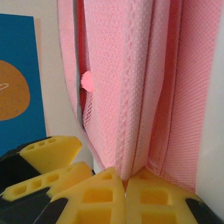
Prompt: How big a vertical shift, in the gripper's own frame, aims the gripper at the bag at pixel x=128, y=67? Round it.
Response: Up by 6cm.

